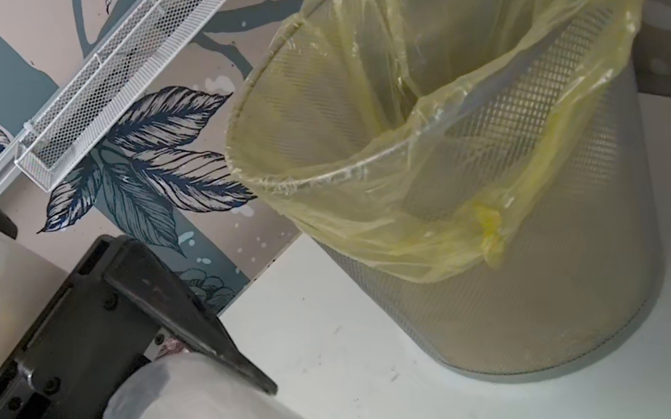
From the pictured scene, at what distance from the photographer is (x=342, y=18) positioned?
1.533 feet

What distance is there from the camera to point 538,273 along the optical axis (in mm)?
379

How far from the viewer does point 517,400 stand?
0.45 meters

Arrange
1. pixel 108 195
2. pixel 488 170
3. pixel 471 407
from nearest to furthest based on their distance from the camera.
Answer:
pixel 488 170, pixel 471 407, pixel 108 195

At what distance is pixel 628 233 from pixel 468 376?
16.8 centimetres

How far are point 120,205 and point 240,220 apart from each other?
0.20m

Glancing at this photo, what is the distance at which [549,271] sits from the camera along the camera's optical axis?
0.38 metres

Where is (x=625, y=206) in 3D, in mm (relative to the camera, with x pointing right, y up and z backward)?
(180, -2, -384)

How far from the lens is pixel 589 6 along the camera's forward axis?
254mm

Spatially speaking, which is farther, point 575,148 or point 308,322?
point 308,322

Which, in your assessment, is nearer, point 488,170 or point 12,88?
point 488,170

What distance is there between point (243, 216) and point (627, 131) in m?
0.53

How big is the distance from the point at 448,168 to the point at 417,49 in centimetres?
21.9

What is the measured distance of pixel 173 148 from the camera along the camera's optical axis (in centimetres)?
68.1

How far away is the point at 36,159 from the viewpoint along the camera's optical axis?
511mm

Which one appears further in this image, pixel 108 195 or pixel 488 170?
pixel 108 195

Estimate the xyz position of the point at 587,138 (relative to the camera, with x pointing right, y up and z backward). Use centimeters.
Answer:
(13.1, 3.3, -32.0)

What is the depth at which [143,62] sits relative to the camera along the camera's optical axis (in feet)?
1.90

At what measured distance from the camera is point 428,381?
494 millimetres

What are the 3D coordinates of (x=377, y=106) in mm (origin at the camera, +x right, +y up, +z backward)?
(32, 90, -504)

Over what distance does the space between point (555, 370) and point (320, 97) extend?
0.29 meters

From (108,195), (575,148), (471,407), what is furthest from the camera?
(108,195)

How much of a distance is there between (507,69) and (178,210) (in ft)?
1.83
